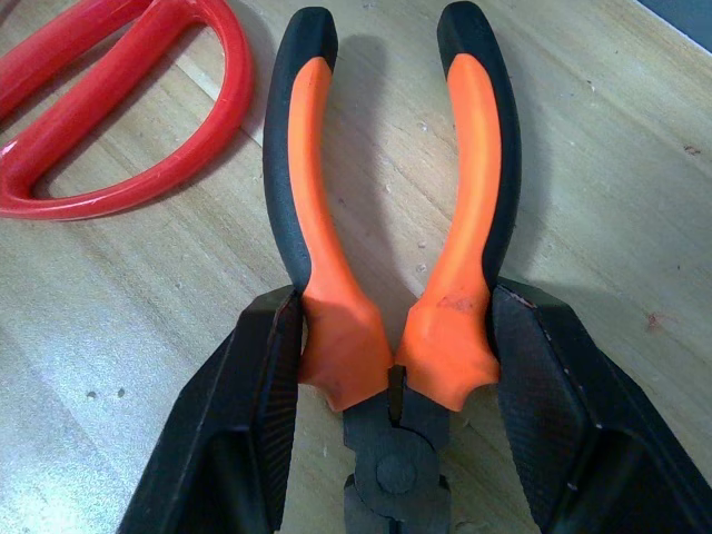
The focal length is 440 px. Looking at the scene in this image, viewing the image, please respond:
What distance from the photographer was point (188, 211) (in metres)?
0.11

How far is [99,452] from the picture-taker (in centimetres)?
10.3

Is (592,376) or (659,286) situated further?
(659,286)

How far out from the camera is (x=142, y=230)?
0.11 m

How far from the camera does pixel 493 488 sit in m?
0.09

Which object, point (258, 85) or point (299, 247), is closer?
point (299, 247)

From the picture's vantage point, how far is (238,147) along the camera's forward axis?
117mm

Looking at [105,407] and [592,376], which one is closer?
[592,376]

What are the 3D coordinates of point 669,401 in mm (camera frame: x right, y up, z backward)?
(71, -30, -97)

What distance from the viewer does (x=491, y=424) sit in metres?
0.10

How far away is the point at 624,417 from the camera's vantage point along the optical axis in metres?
0.06

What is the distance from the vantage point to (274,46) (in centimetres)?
12.2

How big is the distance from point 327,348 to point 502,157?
0.06 metres

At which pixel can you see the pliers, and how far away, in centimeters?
(342, 306), 9.2 centimeters

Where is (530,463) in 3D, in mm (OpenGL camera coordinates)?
(31, -34, -76)

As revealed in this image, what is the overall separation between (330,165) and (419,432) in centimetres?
6.8

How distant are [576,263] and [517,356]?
35mm

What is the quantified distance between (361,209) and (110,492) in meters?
0.09
